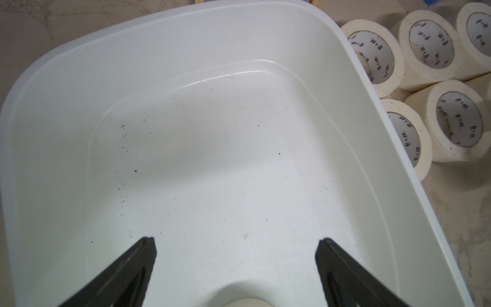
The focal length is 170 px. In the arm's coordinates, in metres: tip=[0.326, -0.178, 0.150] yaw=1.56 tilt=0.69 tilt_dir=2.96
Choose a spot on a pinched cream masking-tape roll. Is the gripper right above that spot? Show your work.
Pinched cream masking-tape roll: pixel (406, 120)
Going straight down, the gripper lands at: (225, 213)
Error right in the picture ~ 0.257 m
Error up in the picture ~ 0.116 m
Picture right, in the arm's axes = (cos(yaw), sin(yaw)) = (cos(1.56), sin(1.56)) = (0.011, 1.000)
Picture up, in the arm's axes = (-sin(yaw), cos(yaw)) = (-1.000, 0.011)
Move = error right * picture right + error up * picture up = 0.257 * (0.011, 1.000) + 0.116 * (-1.000, 0.011) = (-0.113, 0.258) m
Target = tip + move = (0.326, -0.178) + (-0.113, 0.258) = (0.213, 0.080) m
Length of the move = sqrt((-0.113)**2 + 0.258**2) = 0.282 m
Lined up (within 0.02 m)? 0.282 >= 0.02, so no
